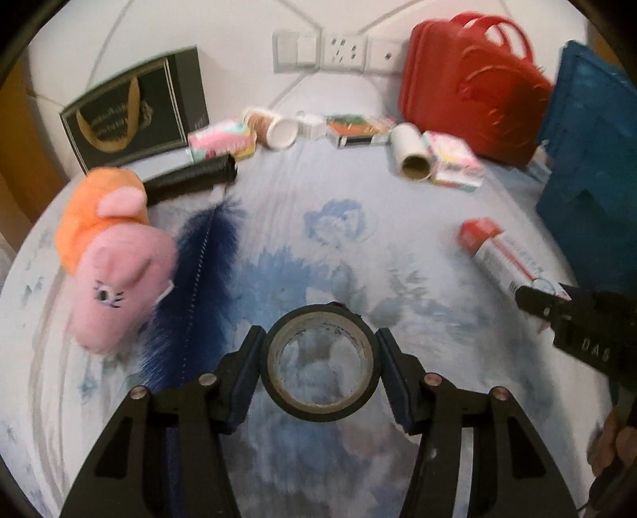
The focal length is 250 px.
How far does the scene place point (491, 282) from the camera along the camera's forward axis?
191 mm

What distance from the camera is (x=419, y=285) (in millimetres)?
189

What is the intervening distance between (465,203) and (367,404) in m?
0.250

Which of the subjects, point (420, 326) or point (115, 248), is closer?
point (115, 248)

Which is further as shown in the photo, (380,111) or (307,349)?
(380,111)

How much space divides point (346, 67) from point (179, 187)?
1.146 ft

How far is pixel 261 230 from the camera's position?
21.7cm

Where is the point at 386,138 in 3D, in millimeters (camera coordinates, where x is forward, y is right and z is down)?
(317, 101, -193)

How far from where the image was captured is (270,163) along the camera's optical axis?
0.919 ft

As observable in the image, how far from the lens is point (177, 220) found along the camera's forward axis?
223 millimetres

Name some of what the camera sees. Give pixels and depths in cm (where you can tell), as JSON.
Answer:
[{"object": "black tape roll", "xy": [320, 408], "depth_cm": 9.0}, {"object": "box", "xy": [501, 255]}, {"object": "red bag", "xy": [473, 87], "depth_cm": 22.4}, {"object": "pink plush pig", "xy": [116, 274], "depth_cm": 11.8}, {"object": "dark book", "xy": [131, 111]}]

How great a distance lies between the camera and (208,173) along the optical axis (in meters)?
0.222

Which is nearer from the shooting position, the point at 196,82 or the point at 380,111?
the point at 196,82

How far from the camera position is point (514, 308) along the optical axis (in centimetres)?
17.5

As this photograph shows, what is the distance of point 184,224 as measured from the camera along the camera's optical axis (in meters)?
0.219

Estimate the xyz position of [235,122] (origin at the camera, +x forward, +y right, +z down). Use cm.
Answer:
(27.1, -11.0, -19.4)

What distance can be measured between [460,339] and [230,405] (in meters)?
0.167

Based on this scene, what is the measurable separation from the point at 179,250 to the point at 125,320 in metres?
0.075
